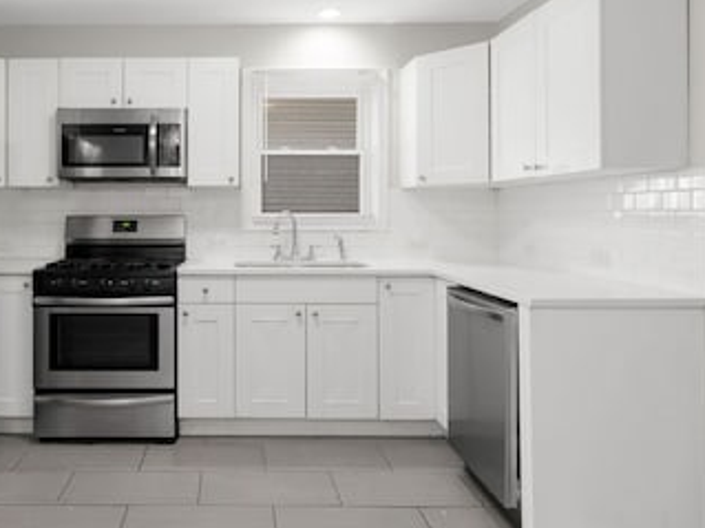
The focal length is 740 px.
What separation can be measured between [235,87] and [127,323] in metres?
1.53

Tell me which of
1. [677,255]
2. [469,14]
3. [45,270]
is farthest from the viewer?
[469,14]

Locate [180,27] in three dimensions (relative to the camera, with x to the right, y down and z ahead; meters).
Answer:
(-1.06, -1.46, 4.36)

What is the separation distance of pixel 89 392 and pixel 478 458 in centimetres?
196

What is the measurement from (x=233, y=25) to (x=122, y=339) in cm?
204

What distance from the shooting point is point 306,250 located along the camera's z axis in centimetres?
463

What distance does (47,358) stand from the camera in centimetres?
374

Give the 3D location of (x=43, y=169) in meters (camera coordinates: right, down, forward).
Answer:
(-1.82, -0.56, 4.08)

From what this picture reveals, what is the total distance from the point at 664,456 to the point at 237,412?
6.65ft

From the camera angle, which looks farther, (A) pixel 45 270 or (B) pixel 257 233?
(B) pixel 257 233

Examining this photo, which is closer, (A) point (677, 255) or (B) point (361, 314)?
(A) point (677, 255)

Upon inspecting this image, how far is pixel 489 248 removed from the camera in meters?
4.83

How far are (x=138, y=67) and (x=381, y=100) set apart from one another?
1.53 metres

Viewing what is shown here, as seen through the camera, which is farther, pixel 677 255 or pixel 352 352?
pixel 352 352

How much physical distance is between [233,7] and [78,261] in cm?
171

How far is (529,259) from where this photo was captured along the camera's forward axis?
4.40 meters

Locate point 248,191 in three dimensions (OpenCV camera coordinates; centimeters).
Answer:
(-66, -46, 457)

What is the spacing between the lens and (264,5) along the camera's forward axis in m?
4.03

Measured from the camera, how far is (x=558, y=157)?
3.31 m

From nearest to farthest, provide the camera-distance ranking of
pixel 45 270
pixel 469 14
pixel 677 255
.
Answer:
pixel 677 255 → pixel 45 270 → pixel 469 14

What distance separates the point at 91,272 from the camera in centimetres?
379

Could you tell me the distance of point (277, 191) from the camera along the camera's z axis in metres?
4.64

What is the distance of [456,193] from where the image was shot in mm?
4770
